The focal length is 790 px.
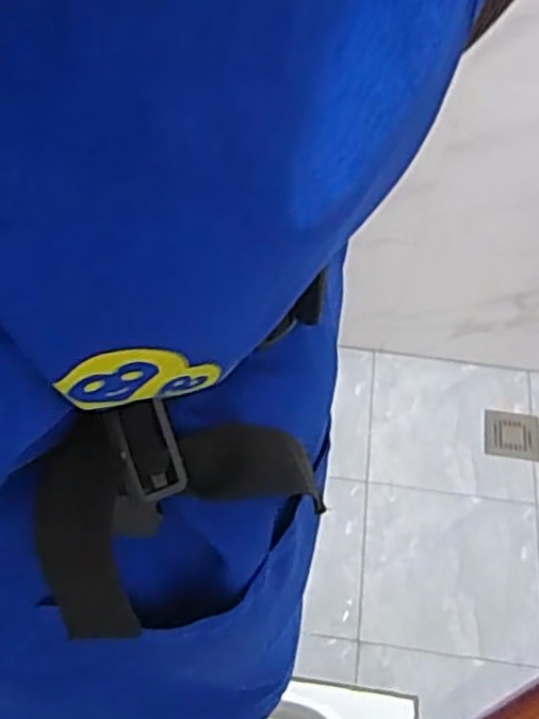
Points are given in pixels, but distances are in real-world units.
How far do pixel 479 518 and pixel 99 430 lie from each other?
117.1 centimetres

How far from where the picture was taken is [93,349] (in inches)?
7.86

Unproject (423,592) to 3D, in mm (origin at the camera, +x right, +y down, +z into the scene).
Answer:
(245, 375, 1234)

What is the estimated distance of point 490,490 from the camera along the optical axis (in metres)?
1.36

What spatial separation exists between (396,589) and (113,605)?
1022 millimetres

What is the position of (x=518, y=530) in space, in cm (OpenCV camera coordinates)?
(41.3, 29.1, 131.9)

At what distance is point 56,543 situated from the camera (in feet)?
0.88

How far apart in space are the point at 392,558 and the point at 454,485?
7.27 inches

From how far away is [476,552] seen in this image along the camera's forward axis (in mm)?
1288

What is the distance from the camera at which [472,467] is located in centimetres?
139.0

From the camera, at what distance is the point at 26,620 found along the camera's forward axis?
13.78 inches

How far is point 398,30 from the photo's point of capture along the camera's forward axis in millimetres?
204

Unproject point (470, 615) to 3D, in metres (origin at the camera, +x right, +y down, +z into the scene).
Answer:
(0.316, 0.405, 1.217)

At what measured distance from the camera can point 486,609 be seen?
1.23 metres

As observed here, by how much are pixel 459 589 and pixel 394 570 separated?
0.347ft

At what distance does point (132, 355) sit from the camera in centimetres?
20.9
